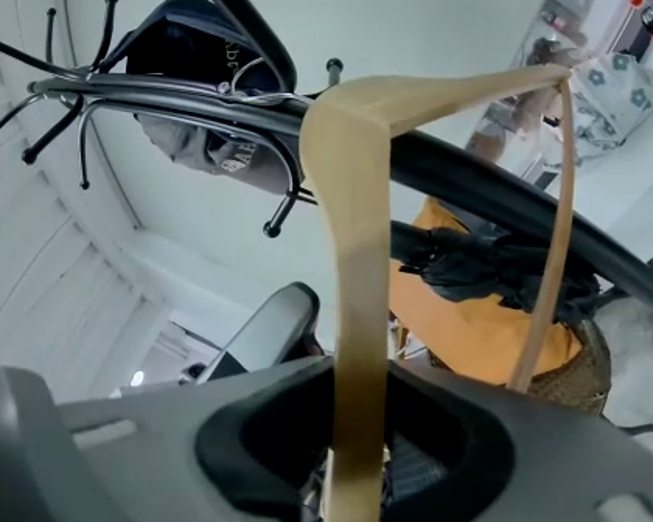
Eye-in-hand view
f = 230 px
the surface at (148, 294) to the surface at (431, 224) dist: 278 cm.
the surface at (532, 52) distance to camera: 42 cm.
farther item, the surface at (445, 331) vs the surface at (479, 89): The surface at (445, 331).
which nearer the surface at (148, 294) or the surface at (501, 243): The surface at (501, 243).
